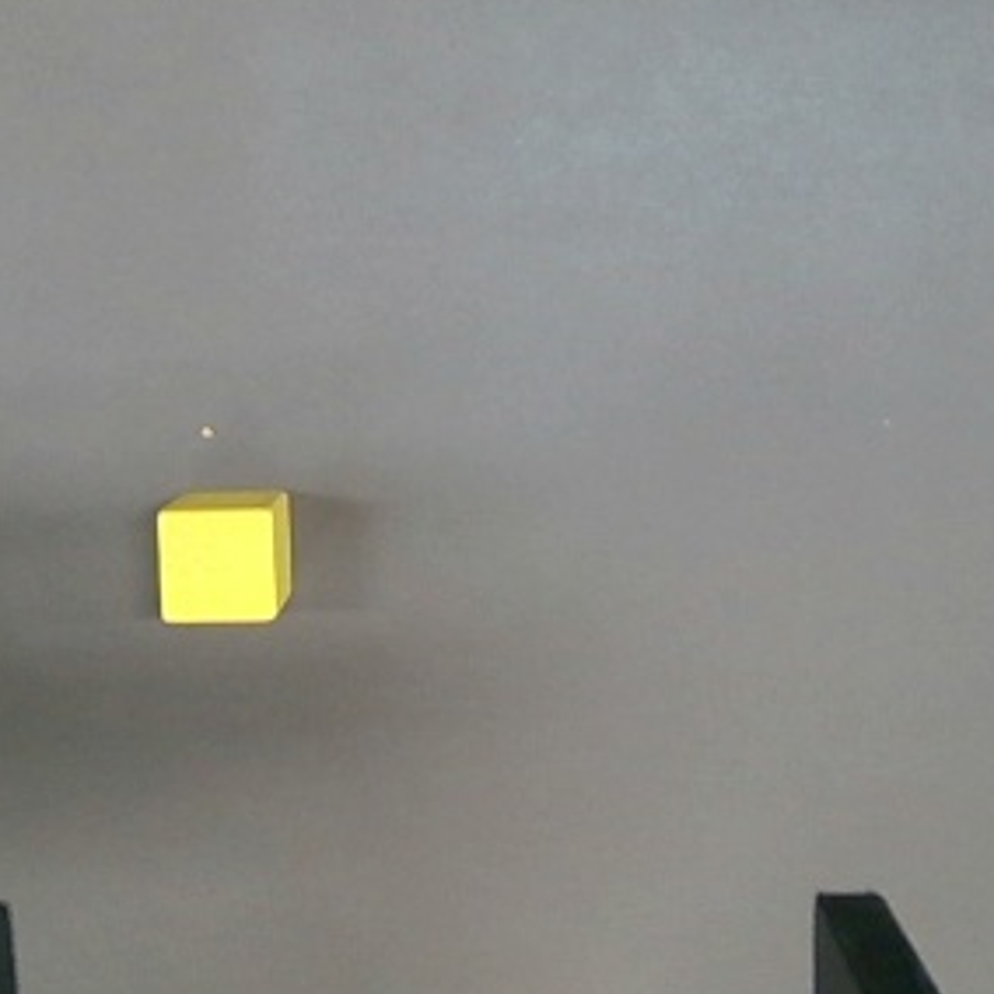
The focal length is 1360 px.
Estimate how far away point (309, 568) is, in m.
0.622
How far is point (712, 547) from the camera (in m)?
0.621
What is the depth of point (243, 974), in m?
0.643
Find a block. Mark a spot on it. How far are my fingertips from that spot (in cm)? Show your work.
Where the fingertips would meet: pixel (416, 922), depth ≈ 16.4 cm
Block: pixel (229, 537), depth ≈ 56.4 cm
Ahead = object depth - fingertip depth = 56.4 - 16.4 = 40.0 cm
Right of the fingertips ≈ -10.4 cm
Down from the fingertips ≈ -1.5 cm
Distance = sqrt(ahead^2 + right^2 + down^2) = sqrt(40.0^2 + (-10.4)^2 + (-1.5)^2) = 41.4 cm
